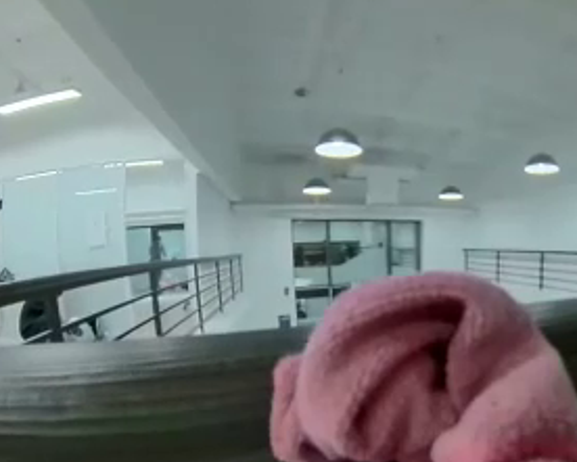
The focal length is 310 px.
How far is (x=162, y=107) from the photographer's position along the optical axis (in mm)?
2510

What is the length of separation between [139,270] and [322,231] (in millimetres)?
6040

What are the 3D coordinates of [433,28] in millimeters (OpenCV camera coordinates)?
(1450, -2468, 3220)

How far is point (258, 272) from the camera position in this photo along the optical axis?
297.93 inches

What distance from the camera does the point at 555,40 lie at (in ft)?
8.71

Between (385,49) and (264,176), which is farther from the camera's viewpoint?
(264,176)

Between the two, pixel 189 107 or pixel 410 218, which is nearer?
pixel 189 107

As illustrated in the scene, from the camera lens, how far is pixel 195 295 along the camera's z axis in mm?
3824

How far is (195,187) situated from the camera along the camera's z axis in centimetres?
456.1

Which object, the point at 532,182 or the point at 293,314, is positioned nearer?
the point at 532,182

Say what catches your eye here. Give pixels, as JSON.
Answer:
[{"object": "handrail", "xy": [7, 423]}, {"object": "cloth", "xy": [435, 414]}]

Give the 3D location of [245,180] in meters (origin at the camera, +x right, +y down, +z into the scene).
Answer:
(-0.967, -1.117, 7.565)

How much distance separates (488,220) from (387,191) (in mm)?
3034

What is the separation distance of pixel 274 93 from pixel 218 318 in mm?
3380

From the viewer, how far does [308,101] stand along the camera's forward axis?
5207 mm

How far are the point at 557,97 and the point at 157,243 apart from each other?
843.1cm

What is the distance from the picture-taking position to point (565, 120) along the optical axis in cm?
398.7

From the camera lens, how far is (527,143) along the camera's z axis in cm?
512.1
